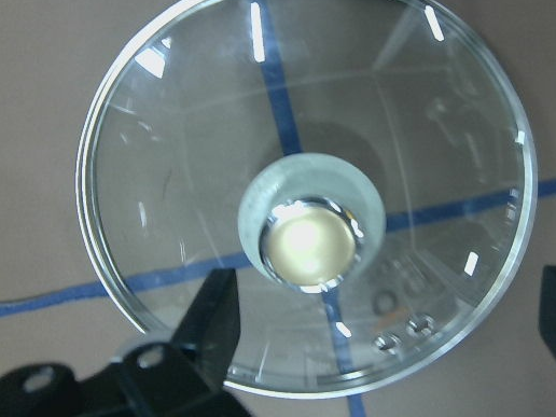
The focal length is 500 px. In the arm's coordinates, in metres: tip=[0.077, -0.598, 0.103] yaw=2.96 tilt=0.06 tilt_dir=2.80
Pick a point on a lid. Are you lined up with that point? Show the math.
Lid: pixel (335, 71)
Spot straight below the gripper: (370, 203)
Gap right in the picture ~ -0.015 m
Gap up in the picture ~ 0.059 m
Picture right, in the arm's axes = (cos(yaw), sin(yaw)) = (cos(2.96), sin(2.96)) = (-0.984, 0.181)
Picture up, in the arm's axes = (-sin(yaw), cos(yaw)) = (-0.181, -0.984)
Move = gap right * picture right + gap up * picture up = -0.015 * (-0.984, 0.181) + 0.059 * (-0.181, -0.984) = (0.004, -0.061) m
Target = tip + move = (0.077, -0.598) + (0.004, -0.061) = (0.081, -0.659) m
Distance to move = sqrt(0.004**2 + (-0.061)**2) = 0.061 m
Lined up (within 0.02 m)? 0.061 >= 0.02, so no
